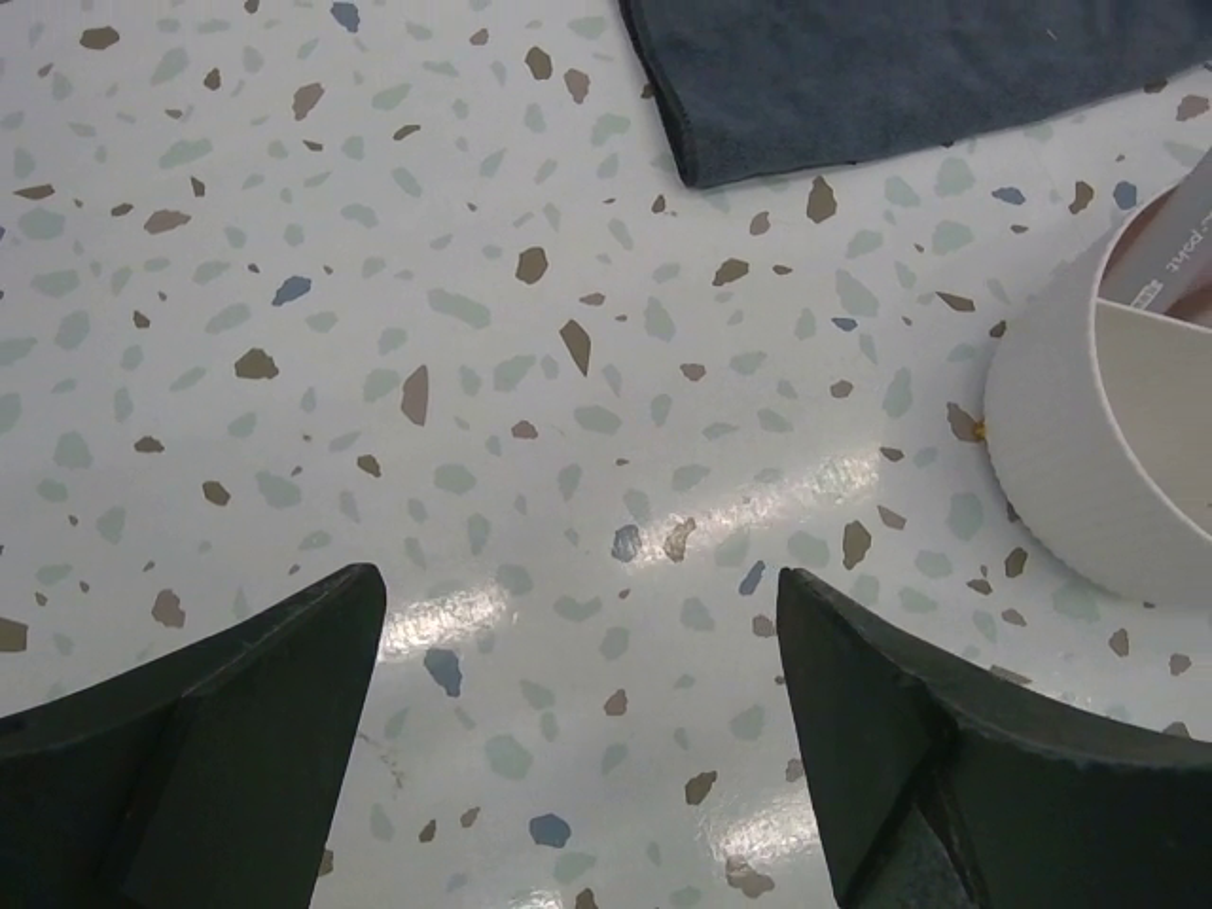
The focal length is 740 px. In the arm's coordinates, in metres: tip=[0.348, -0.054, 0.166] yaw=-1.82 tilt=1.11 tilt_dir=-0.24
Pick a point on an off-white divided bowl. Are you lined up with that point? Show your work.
Off-white divided bowl: pixel (1133, 368)
Where the gripper would land if lowered vertically: (600, 625)
Gap right in the image ≈ 0.187 m
Gap up in the image ≈ 0.083 m
Image right, in the arm's axes = (cos(yaw), sin(yaw)) = (cos(-1.82), sin(-1.82)) = (-0.247, -0.969)
Image up, in the arm's axes = (-sin(yaw), cos(yaw)) = (0.969, -0.247)
Move = gap right * image right + gap up * image up = 0.187 * (-0.247, -0.969) + 0.083 * (0.969, -0.247) = (0.034, -0.202) m
Goal = tip + move = (0.348, -0.054) + (0.034, -0.202) = (0.382, -0.256) m
Length of the move = sqrt(0.034^2 + (-0.202)^2) = 0.205 m
Lined up (within 0.02 m)? 0.205 >= 0.02, so no
